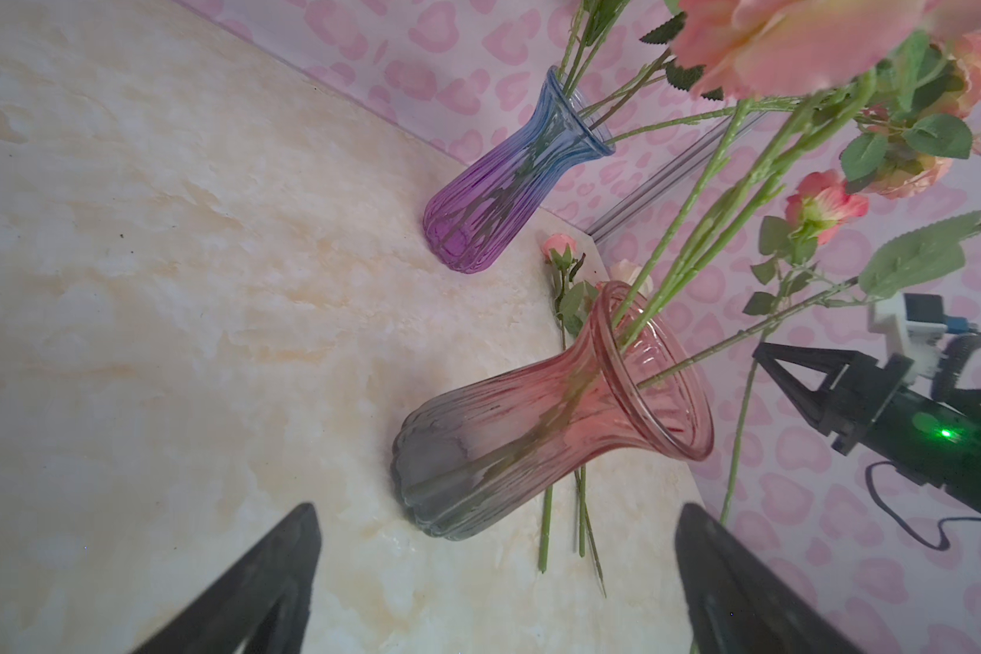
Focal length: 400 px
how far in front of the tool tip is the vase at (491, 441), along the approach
0.133 m
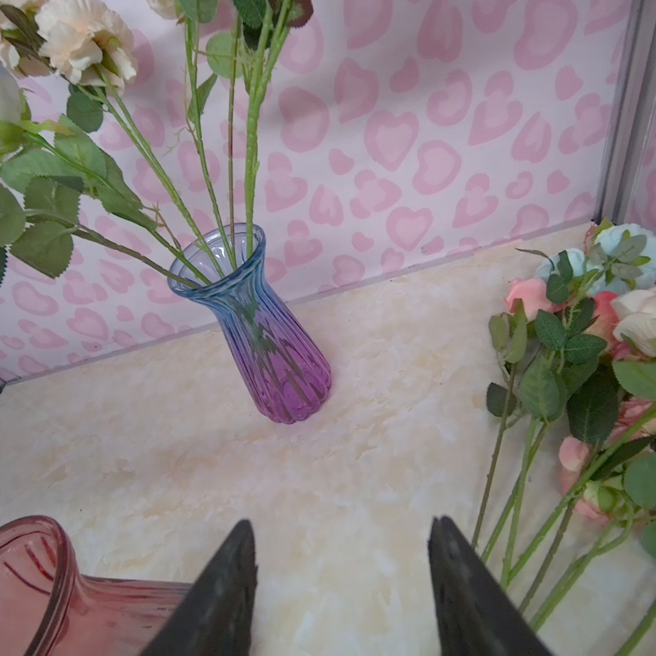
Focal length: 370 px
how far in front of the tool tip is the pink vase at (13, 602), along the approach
0.065 m
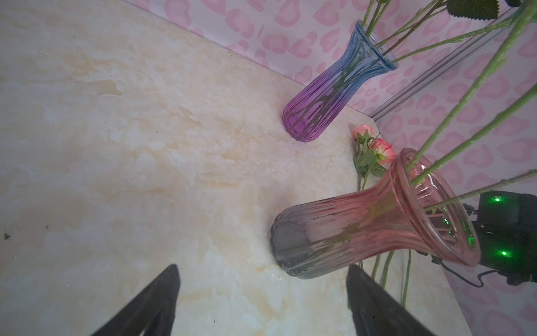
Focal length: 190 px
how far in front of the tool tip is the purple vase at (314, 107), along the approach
0.348 m
